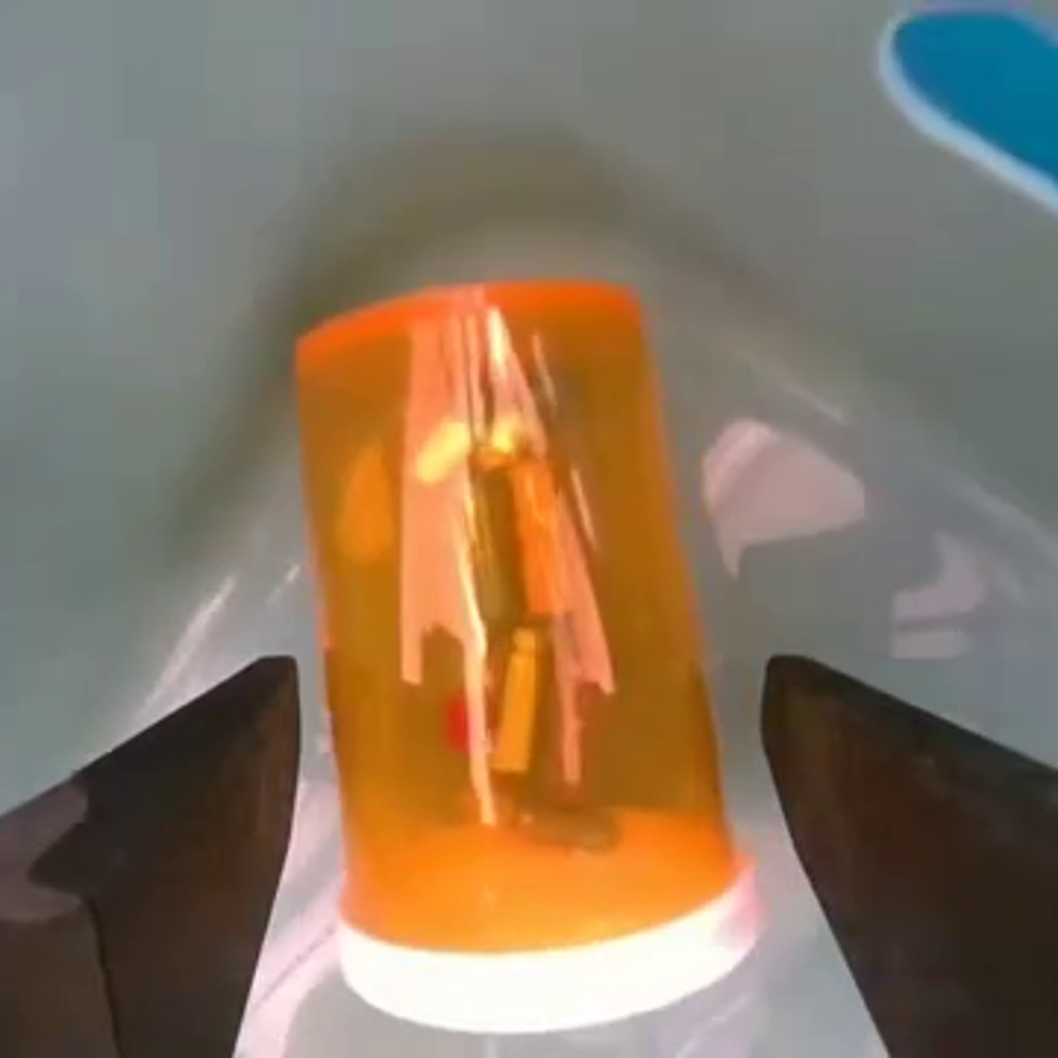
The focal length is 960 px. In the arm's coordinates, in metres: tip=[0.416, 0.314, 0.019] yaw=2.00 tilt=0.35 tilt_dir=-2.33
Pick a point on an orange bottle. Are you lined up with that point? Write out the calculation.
Orange bottle: at (512, 636)
Where the gripper would land: (536, 703)
Error right in the picture ≈ -0.001 m
Error up in the picture ≈ 0.010 m
Picture right, in the arm's axes = (cos(yaw), sin(yaw)) = (cos(2.00), sin(2.00)) = (-0.416, 0.909)
Picture up, in the arm's axes = (-sin(yaw), cos(yaw)) = (-0.909, -0.416)
Move = error right × picture right + error up × picture up = -0.001 × (-0.416, 0.909) + 0.010 × (-0.909, -0.416) = (-0.009, -0.005) m
Target = tip + move = (0.416, 0.314) + (-0.009, -0.005) = (0.407, 0.309) m
Distance to move = √((-0.009)² + (-0.005)²) = 0.010 m
Lined up (within 0.02 m)? 0.010 < 0.02, so yes
